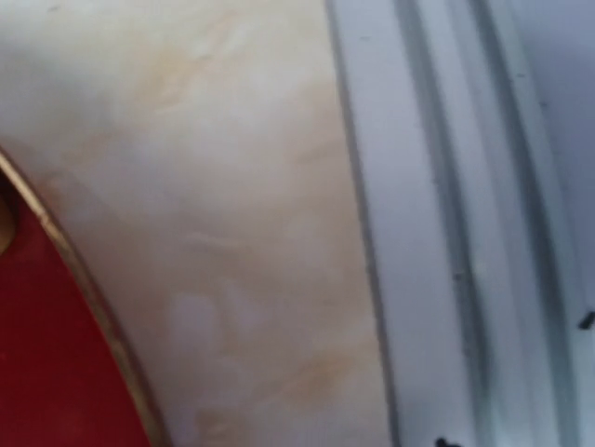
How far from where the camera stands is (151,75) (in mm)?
125

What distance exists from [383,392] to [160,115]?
90 mm

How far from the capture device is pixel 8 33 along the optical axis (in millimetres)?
132

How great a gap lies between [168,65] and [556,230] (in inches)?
4.42

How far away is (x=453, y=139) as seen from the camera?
0.386 feet

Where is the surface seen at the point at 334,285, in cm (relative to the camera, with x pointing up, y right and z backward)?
(-1.5, 1.0, -11.2)

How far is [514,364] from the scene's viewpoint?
0.352 feet

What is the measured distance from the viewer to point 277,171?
0.118m

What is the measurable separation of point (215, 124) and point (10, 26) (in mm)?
81

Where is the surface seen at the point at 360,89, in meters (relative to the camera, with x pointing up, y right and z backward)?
(0.035, 0.018, -0.121)

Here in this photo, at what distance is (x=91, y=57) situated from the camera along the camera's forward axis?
0.418 feet

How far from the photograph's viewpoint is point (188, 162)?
11.9 centimetres

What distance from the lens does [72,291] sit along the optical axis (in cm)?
11.3

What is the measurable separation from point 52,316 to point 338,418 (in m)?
0.076

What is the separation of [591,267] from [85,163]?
0.137 metres

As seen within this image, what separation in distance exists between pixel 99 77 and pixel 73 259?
54 mm

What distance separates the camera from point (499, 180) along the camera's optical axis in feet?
0.379

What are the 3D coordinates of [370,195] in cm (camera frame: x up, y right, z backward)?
(0.7, 1.9, -11.6)
